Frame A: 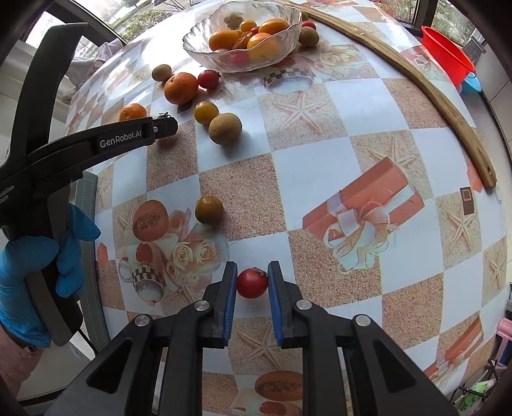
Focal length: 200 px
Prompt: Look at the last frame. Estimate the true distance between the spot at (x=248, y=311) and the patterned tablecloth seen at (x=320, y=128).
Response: 15.6 centimeters

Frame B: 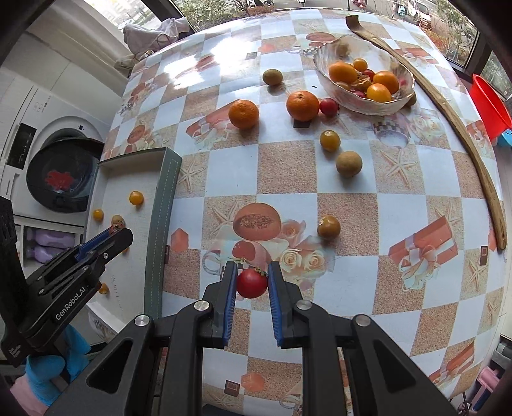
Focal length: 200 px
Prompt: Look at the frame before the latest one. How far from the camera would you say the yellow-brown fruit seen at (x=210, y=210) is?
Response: 14.0 centimeters

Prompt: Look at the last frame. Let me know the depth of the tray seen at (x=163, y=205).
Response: 22.9 centimeters

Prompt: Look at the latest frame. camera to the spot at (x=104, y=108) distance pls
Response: 78.4 centimeters

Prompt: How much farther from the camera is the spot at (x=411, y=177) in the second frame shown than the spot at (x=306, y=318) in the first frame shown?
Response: 8.9 centimeters

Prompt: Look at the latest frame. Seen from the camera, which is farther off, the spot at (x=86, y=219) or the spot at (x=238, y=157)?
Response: the spot at (x=86, y=219)

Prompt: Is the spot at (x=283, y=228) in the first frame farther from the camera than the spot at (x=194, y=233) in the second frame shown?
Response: no

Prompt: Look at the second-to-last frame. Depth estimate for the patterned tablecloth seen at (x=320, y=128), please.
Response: 14.0 centimeters

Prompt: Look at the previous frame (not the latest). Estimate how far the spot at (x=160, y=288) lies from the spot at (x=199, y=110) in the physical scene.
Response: 17.0 centimeters

